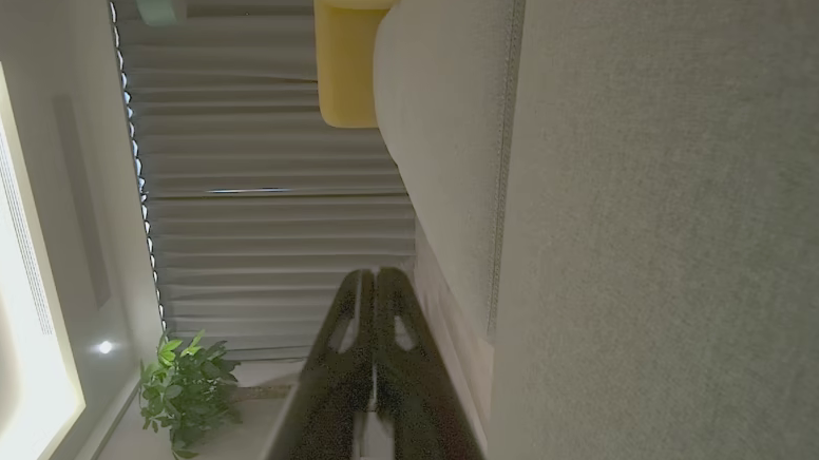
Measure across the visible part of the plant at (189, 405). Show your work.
Real span ≈ 69.8 cm
Edge pixels: (186, 347), (192, 457)
Span in the image = √((192 − 186)² + (457 − 347)²) = 110 px
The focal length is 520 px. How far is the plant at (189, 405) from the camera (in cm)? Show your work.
Depth = focal length × real span ÷ span in the image = 520 × 69.8 ÷ 110 = 330.0 cm
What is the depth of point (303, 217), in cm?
388.4
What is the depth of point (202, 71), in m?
3.45
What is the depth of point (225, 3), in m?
3.31
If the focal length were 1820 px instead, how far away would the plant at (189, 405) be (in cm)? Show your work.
Depth = focal length × real span ÷ span in the image = 1820 × 69.8 ÷ 110 = 1154.9 cm
